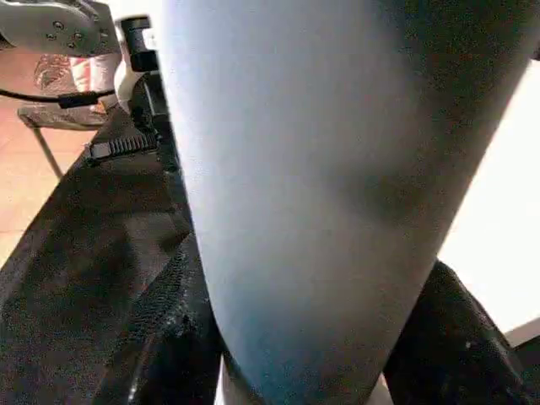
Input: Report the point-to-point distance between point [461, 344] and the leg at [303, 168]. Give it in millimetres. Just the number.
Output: 49
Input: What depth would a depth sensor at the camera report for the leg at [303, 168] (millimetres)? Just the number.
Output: 46
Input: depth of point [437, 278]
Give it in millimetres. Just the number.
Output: 74
